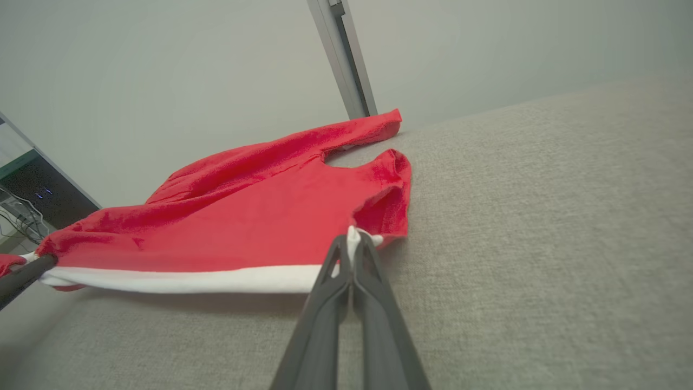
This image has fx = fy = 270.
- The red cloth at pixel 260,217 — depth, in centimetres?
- 21.5 cm
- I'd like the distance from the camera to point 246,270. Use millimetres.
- 152 mm
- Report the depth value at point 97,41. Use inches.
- 22.1 in
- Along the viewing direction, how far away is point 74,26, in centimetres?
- 54.1 cm
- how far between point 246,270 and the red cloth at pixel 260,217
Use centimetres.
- 7.1 cm
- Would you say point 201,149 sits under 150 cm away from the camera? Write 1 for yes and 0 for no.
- 1
